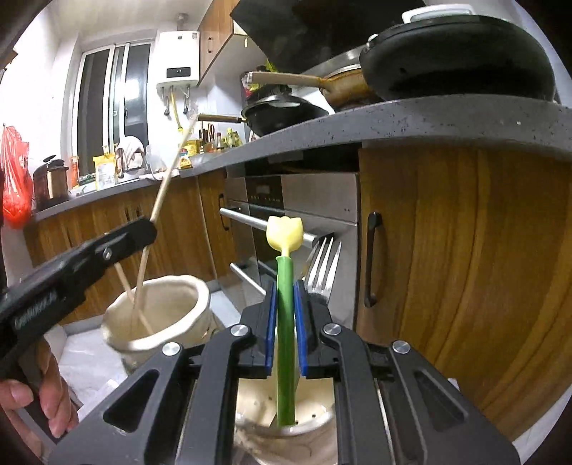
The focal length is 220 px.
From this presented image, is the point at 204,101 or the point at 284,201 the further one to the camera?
the point at 204,101

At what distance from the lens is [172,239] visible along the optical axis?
3.720ft

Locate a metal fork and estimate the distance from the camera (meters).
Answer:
(324,265), 0.147 meters

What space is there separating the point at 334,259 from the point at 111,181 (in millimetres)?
1714

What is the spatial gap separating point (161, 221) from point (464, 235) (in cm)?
125.1

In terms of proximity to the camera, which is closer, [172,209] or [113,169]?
[172,209]

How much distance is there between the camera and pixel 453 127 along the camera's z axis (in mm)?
142

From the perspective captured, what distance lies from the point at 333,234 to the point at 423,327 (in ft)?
0.697

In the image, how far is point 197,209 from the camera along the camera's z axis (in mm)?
1184

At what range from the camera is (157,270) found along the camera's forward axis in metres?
1.109

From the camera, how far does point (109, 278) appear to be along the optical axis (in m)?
0.940

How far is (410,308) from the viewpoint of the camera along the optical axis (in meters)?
0.264

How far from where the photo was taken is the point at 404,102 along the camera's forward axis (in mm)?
175

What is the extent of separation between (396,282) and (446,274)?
0.082 metres

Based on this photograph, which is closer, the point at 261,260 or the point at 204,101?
the point at 261,260

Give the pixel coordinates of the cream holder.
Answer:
[157, 318]

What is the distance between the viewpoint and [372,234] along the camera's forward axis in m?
0.279

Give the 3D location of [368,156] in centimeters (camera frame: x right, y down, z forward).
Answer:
(11.5, -10.7, 26.9)

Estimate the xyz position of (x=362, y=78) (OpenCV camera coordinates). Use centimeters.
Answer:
(18.5, -36.6, 39.7)
